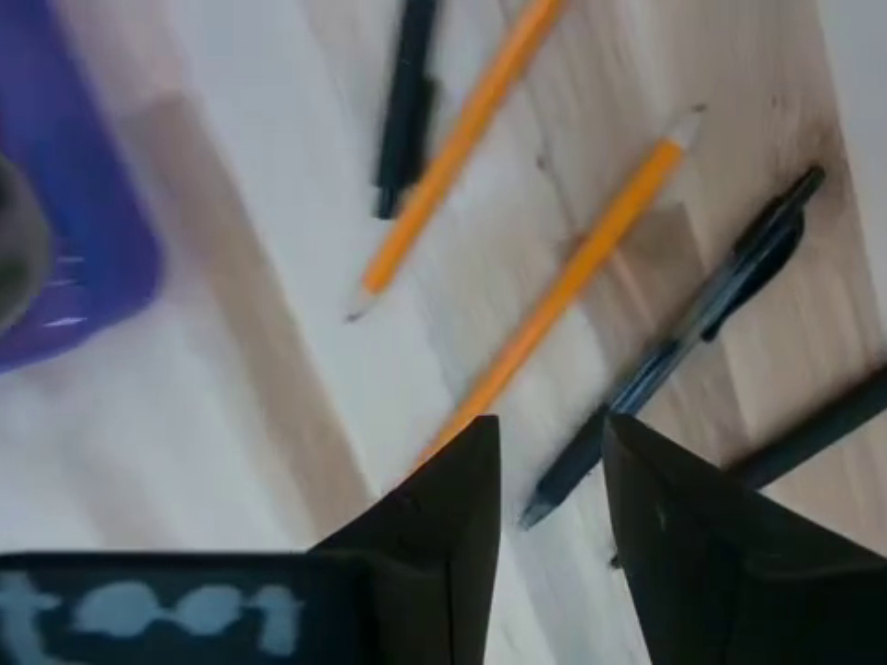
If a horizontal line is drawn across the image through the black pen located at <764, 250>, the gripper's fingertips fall below it.
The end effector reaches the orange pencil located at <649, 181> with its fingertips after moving 0.031 m to the right, 0.039 m up and 0.078 m forward.
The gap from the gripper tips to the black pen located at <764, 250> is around 0.095 m.
